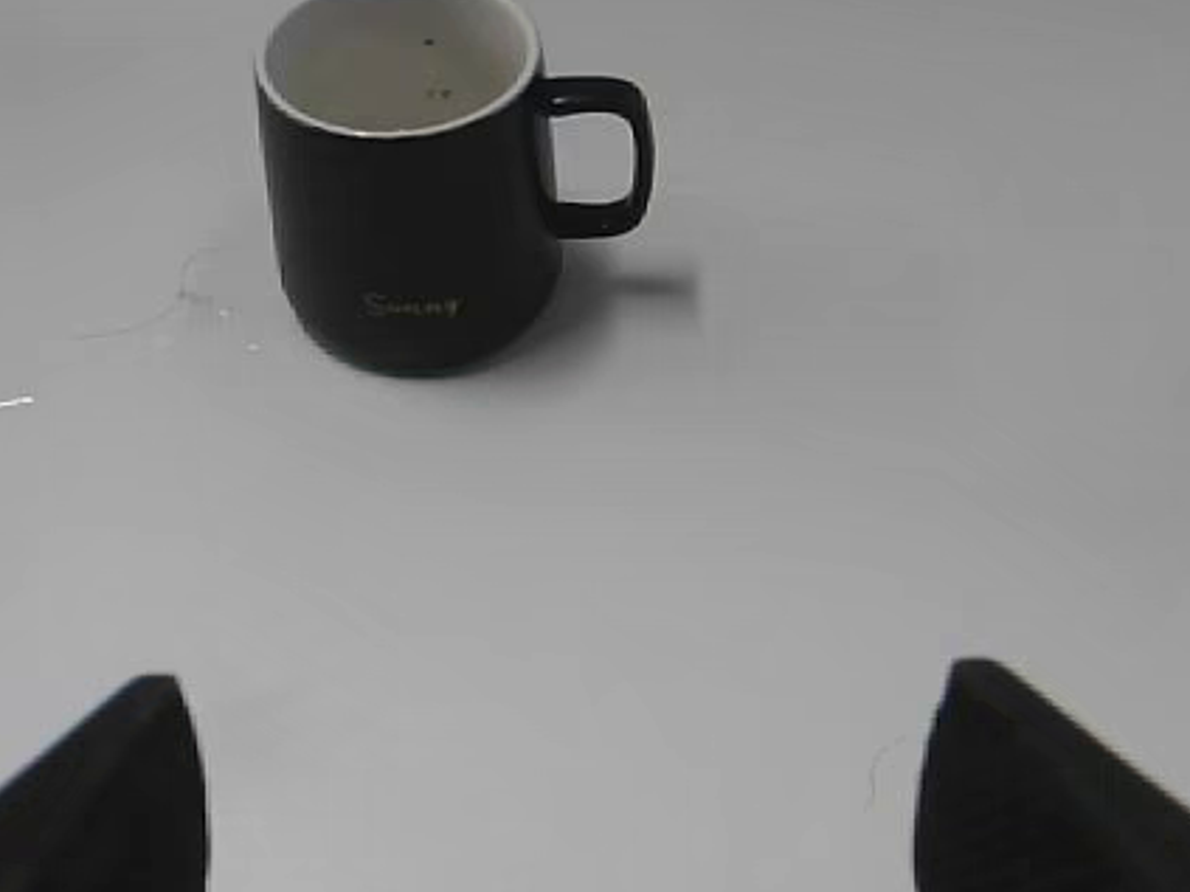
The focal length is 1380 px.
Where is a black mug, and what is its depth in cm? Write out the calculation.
Location: (406, 167)
Endpoints: (269, 196), (654, 142)
Span in pixels = sqrt((654 - 269)**2 + (196 - 142)**2) = 389 px
Real span ~ 11.2 cm
Depth = focal length * real span / span in pixels = 1380 * 11.2 / 389 = 39.7 cm
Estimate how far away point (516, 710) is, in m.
0.354
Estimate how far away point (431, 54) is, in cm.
42.8
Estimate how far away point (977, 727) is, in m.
0.106
